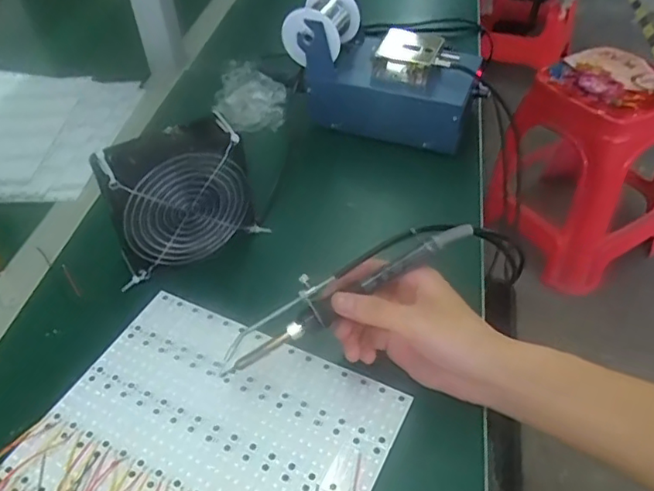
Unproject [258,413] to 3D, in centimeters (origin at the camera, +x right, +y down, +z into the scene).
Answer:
(-5.1, 12.4, 44.1)

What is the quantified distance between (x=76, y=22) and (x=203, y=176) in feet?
1.366

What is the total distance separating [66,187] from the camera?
0.645 meters

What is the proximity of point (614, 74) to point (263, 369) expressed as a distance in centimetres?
131.4

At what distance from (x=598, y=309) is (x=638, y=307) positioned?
0.107 metres

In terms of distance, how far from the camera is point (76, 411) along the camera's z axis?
0.445 meters

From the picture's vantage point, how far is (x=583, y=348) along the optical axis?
1391mm

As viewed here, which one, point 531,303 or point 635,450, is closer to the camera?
point 635,450

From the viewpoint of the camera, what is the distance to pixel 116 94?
78.5 centimetres

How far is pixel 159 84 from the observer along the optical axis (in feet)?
2.615

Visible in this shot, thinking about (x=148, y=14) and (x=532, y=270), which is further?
(x=532, y=270)

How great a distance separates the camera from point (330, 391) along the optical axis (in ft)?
1.486

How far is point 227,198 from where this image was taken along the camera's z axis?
533 millimetres

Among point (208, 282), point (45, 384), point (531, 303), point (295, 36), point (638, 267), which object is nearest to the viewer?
point (45, 384)

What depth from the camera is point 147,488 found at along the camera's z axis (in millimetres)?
404

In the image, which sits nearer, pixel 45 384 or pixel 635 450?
pixel 635 450

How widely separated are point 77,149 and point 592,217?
1.182m

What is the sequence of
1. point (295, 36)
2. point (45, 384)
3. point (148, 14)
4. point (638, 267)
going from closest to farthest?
point (45, 384), point (295, 36), point (148, 14), point (638, 267)

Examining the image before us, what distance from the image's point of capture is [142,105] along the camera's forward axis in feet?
2.508

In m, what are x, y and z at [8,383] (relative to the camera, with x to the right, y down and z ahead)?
(-0.254, 0.110, 0.473)

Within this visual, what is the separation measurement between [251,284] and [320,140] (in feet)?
0.686

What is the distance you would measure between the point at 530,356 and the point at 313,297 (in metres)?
0.158

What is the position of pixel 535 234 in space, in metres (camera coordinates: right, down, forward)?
(0.487, -0.026, 1.386)
